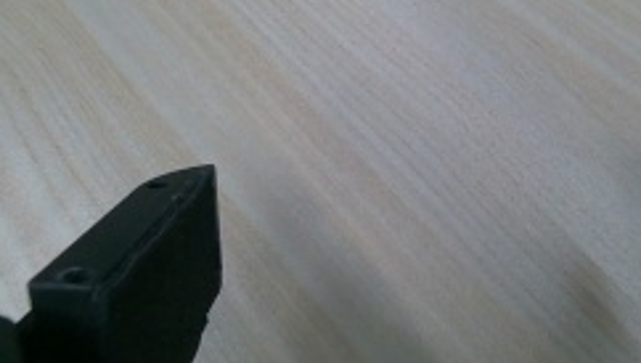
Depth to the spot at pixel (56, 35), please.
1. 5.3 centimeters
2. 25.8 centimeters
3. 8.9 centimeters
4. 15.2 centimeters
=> 4
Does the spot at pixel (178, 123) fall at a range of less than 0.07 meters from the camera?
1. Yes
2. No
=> 2
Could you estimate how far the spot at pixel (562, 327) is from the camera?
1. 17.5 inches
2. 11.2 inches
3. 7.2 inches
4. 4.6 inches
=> 4
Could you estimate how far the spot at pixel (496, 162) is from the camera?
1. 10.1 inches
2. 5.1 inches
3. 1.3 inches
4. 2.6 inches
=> 2
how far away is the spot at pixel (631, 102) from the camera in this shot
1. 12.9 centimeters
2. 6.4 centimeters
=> 1
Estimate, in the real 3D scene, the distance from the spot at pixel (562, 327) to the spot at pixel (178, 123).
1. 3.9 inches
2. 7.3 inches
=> 1
